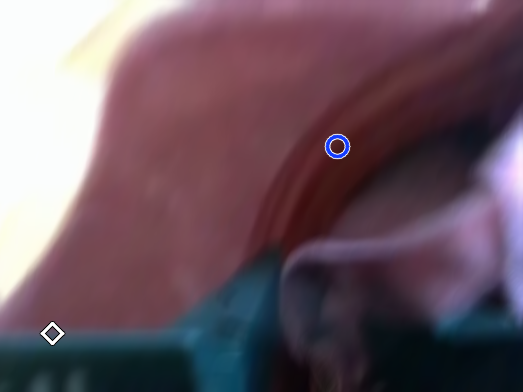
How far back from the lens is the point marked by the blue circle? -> 0.113 metres
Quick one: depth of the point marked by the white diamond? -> 0.127 metres
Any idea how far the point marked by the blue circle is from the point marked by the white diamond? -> 0.117 metres
